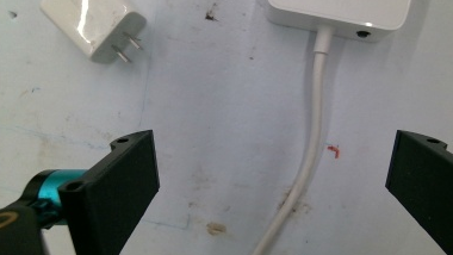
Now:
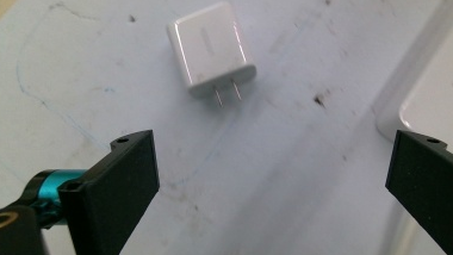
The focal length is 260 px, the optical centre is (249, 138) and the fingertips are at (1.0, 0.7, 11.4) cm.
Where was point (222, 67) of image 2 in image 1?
[106, 26]
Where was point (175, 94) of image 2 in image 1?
[90, 68]
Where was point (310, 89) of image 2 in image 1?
[199, 10]
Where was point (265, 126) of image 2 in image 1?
[176, 61]
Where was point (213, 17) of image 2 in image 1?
out of view
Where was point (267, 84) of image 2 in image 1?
[161, 21]
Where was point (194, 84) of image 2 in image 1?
[92, 52]
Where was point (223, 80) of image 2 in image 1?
[116, 37]
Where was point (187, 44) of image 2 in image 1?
[66, 17]
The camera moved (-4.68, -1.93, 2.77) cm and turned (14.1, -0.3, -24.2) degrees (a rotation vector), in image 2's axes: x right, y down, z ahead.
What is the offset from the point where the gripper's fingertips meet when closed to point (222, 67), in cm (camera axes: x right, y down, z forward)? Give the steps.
Same point in image 1: (106, 26)
Lens distortion: small
With the camera's turn undone = (106, 26) rotated by (-14.1, 0.3, 24.2) degrees = (161, 52)
Shift in x = 161 - 222 = -61 px
Pixels from centre = 161 - 249 = -88 px
Depth = (focal length * move right - pixels from centre * move ahead) / shift = (260 * (-4.68) - (-88) * 2.77) / (-61) = (-1216.8 - (-243.76)) / (-61) = -973.04 / (-61) = 16.0 cm
Right of the camera = (x - centre x) * depth / focal length = (222 - 249) * 16.0 / 260 = -1.7 cm
Down from the camera = (y - centre y) * depth / focal length = (67 - 138) * 16.0 / 260 = -4.4 cm
Offset = (right, down, depth) - fingertips = (-1.7, -4.4, 16.0) - (1.0, 0.7, 11.4) = (-2.7, -5.1, 4.6) cm
Between the fingers? no
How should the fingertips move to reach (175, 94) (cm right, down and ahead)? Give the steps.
Same point in image 1: (90, 68)
Lens distortion: small
With the camera's turn undone = (90, 68) rotated by (-14.1, 0.3, 24.2) degrees = (129, 78)
Shift in x = 129 - 175 = -46 px
Pixels from centre = 129 - 249 = -120 px
Depth = (focal length * move right - pixels from centre * move ahead) / shift = (260 * (-4.68) - (-120) * 2.77) / (-46) = (-1216.8 - (-332.4)) / (-46) = -884.4 / (-46) = 19.2 cm
Right of the camera = (x - centre x) * depth / focal length = (175 - 249) * 19.2 / 260 = -5.5 cm
Down from the camera = (y - centre y) * depth / focal length = (94 - 138) * 19.2 / 260 = -3.2 cm
Offset = (right, down, depth) - fingertips = (-5.5, -3.2, 19.2) - (1.0, 0.7, 11.4) = (-6.5, -3.9, 7.8) cm
Between the fingers? no
